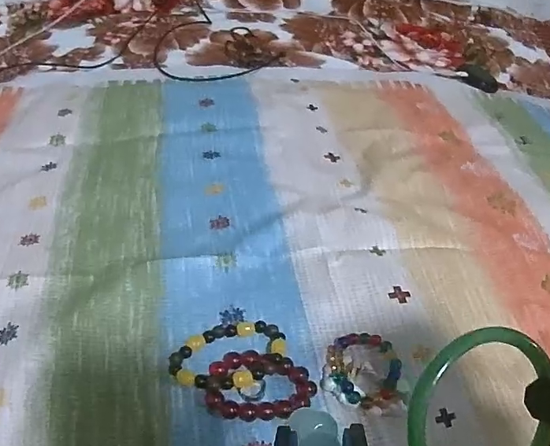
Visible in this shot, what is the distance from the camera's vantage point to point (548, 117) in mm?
791

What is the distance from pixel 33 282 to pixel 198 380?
17.8cm

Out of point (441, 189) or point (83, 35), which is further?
point (83, 35)

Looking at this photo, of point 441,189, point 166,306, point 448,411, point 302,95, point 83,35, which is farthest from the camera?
point 83,35

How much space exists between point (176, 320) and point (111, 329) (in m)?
0.053

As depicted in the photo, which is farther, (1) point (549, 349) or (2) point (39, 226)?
(2) point (39, 226)

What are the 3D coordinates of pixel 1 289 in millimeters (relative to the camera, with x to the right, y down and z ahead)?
(-241, 47, 375)

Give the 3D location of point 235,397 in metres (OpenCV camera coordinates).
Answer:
(-0.029, 0.122, 0.325)

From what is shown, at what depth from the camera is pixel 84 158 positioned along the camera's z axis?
20.80 inches

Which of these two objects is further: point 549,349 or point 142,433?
point 549,349

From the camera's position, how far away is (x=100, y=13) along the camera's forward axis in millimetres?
838

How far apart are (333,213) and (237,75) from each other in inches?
13.51

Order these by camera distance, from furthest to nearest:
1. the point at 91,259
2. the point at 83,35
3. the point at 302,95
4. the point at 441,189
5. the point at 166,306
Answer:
the point at 83,35
the point at 302,95
the point at 441,189
the point at 91,259
the point at 166,306

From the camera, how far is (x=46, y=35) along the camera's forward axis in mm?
778

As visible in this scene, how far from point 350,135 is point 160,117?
0.243m

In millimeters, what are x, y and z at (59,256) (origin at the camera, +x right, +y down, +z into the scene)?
(-197, 23, 412)

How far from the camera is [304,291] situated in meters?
0.404

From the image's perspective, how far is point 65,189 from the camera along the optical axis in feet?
1.593

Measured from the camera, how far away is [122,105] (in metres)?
0.625

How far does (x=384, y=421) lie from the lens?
0.317 metres

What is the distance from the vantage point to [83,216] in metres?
0.456

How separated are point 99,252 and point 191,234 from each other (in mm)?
87

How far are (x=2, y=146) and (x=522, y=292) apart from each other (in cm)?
61.9
